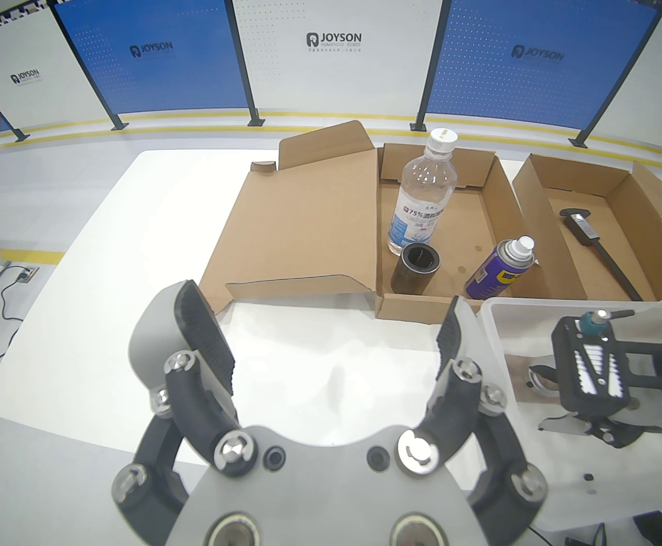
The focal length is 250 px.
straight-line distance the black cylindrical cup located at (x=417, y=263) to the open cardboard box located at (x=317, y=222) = 6 inches
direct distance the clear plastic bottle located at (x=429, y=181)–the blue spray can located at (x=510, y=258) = 5 inches
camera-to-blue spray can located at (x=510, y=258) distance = 11 inches
